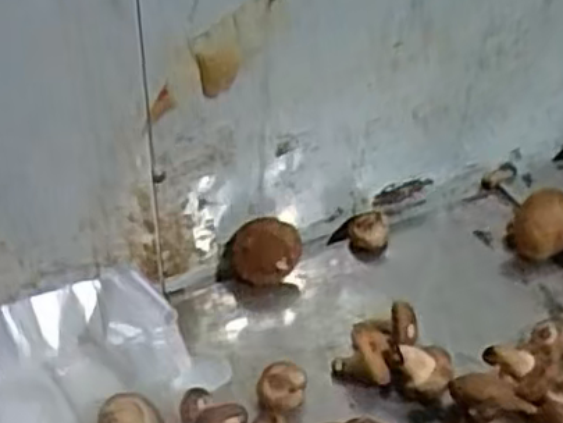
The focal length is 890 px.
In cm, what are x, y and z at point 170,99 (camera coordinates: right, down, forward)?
(-7.7, -7.6, 61.9)

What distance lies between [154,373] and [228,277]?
0.14 metres

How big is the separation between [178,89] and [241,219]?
0.524 ft

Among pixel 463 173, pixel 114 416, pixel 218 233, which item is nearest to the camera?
pixel 114 416

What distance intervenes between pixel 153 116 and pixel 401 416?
0.30m

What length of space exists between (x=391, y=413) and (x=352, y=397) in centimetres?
3.2

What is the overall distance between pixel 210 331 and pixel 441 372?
19.2 cm

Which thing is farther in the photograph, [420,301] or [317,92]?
[420,301]

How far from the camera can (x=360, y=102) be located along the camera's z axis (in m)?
0.69

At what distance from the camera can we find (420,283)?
796 millimetres

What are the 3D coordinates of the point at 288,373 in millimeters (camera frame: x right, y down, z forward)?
(5, 121, 659)

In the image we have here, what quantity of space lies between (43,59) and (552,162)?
49.2 centimetres

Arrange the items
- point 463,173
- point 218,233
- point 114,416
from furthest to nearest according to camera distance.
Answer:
point 463,173 > point 218,233 > point 114,416

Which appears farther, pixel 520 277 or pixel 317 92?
pixel 520 277

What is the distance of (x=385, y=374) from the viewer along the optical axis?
0.66 metres

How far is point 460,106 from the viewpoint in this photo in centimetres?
75.8

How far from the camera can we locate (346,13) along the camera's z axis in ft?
2.07

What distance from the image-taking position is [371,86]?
0.69m

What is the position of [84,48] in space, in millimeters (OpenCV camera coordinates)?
(-124, -102, 562)

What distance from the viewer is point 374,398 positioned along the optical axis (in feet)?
2.28

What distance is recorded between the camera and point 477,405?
25.09 inches

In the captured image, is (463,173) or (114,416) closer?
(114,416)

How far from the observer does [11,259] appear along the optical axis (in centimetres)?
64.3
